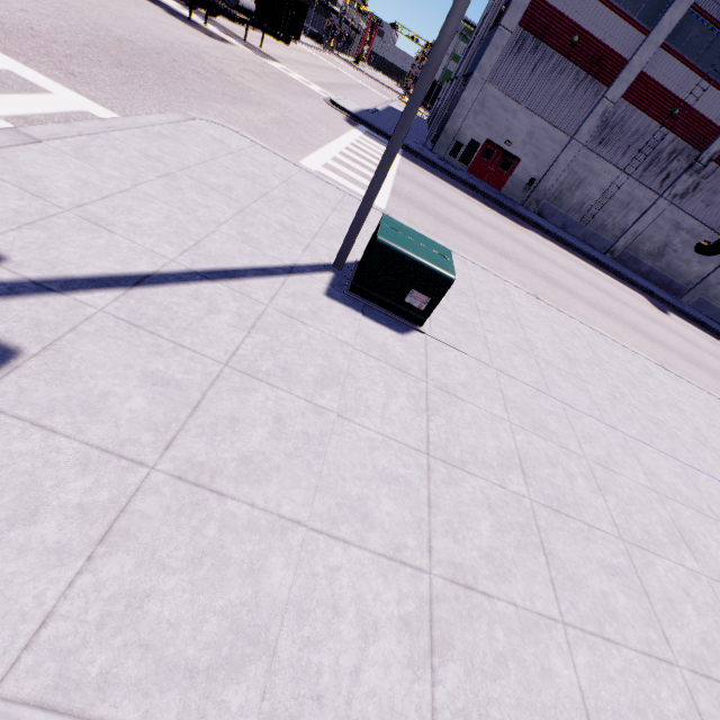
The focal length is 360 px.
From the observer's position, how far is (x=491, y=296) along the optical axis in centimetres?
888

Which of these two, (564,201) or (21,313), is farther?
(564,201)

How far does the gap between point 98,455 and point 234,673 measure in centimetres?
167

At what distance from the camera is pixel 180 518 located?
2.50 meters

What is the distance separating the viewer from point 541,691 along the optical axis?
2775mm

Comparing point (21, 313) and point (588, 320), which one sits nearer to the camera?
point (21, 313)

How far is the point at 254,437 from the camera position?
3.21 meters

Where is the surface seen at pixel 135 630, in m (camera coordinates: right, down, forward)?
(-1.26, 1.51, 2.01)

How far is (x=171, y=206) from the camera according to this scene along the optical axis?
17.3 ft

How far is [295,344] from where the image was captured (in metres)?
4.33

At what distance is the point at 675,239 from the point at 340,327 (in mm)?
34337

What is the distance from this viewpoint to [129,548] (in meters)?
2.26

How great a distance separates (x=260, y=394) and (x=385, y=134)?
23.3 metres

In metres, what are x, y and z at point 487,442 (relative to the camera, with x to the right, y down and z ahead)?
(1.66, 1.08, 4.68)

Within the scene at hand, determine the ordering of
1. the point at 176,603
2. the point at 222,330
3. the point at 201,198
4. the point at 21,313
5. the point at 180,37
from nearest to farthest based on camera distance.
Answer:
the point at 176,603 → the point at 21,313 → the point at 222,330 → the point at 201,198 → the point at 180,37

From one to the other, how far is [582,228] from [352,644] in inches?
1305

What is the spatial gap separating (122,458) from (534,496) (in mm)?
4315

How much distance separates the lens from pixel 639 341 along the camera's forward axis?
544 inches

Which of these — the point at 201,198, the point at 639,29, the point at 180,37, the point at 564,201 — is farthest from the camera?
the point at 564,201

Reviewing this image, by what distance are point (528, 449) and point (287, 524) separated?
3628 millimetres

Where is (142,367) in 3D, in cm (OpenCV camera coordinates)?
(-193, 6, 320)

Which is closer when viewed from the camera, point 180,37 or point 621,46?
point 180,37

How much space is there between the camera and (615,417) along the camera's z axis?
7.04m
